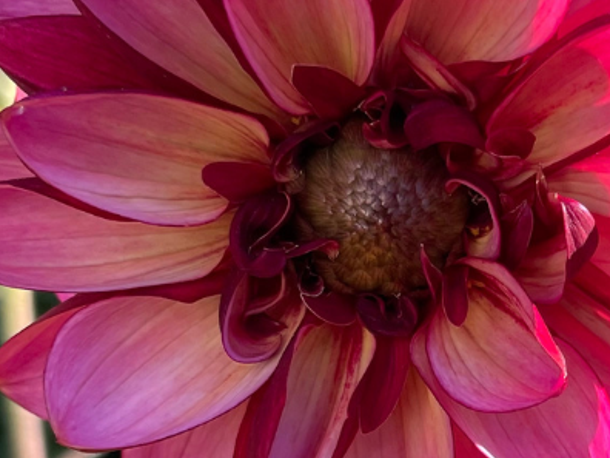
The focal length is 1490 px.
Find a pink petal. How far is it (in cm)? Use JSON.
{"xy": [65, 242], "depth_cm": 17.1}
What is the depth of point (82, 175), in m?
0.162
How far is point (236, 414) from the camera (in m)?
0.181
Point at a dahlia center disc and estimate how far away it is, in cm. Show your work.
Pixel: (379, 213)
Opposite edges: (316, 150), (438, 264)
Size in the image = sqrt((438 - 316)^2 + (264 - 150)^2) = 167 px
Real size: about 2.0 cm
Depth = focal length * real size / size in the image = 1490 * 2.0 / 167 = 17.8 cm
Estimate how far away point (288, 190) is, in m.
0.177
